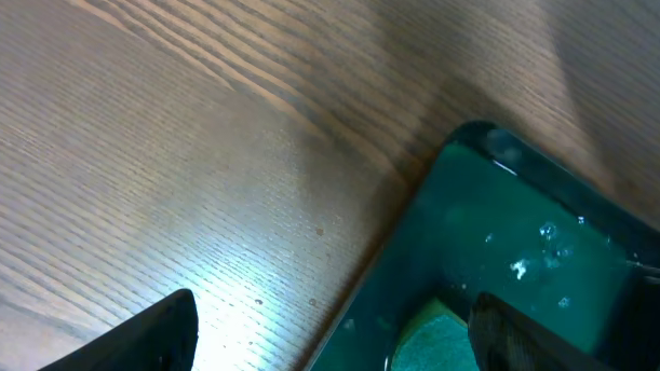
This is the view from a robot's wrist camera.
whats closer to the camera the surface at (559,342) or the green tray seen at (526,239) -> surface at (559,342)
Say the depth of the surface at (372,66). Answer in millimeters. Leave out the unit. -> 249
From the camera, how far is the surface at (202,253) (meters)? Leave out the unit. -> 0.236
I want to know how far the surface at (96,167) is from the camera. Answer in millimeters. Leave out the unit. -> 234
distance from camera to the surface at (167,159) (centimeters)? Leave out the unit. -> 23.7
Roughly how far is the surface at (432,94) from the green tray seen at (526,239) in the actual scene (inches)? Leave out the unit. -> 4.9
